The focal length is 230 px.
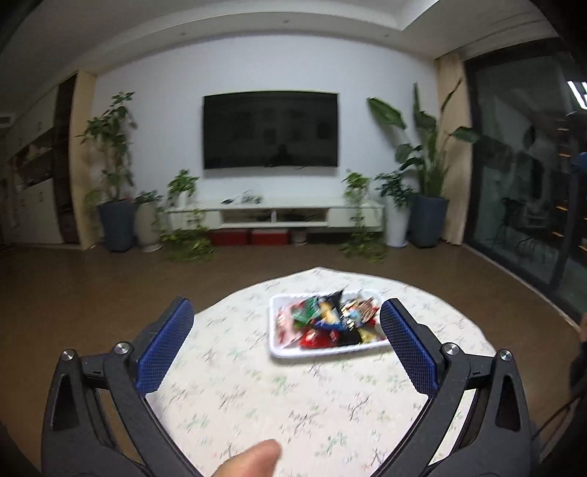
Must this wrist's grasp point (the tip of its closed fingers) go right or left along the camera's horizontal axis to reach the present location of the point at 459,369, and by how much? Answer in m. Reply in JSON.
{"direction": "right", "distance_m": 0.057}

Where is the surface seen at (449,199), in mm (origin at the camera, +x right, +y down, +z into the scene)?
(1868, -446, 2106)

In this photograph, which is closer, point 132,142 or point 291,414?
point 291,414

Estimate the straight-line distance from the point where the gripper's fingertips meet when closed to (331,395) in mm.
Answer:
283

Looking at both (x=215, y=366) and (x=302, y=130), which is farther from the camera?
(x=302, y=130)

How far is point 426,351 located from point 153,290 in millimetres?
1826

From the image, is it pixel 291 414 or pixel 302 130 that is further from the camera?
pixel 302 130

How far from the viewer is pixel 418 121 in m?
1.937

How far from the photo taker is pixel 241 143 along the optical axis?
2.004 meters

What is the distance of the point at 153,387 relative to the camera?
0.059 metres

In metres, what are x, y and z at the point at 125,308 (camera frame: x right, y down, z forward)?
(-1.127, 0.490, 1.245)

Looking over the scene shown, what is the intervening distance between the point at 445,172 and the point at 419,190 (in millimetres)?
370

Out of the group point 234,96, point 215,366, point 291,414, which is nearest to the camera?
point 291,414

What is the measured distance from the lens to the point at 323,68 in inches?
71.81

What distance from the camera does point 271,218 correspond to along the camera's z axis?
2.224m

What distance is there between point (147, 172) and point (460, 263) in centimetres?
341.5

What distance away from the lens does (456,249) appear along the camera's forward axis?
2163 mm

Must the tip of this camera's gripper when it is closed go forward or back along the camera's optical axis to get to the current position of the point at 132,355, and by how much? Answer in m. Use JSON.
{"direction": "back", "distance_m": 0.073}

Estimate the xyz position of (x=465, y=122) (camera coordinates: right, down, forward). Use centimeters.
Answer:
(198.2, -128.2, 170.4)

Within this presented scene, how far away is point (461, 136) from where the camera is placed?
4.423ft

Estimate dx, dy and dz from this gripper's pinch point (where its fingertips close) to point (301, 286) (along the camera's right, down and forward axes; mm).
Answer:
(43, 108, 528)

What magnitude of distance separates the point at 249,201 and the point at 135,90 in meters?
1.941

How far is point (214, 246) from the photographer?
230.1 centimetres

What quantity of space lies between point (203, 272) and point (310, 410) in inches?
65.97

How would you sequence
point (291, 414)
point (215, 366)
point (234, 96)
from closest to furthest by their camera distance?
point (291, 414)
point (215, 366)
point (234, 96)

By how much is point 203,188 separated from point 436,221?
8.041 ft

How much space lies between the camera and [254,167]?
2.136m
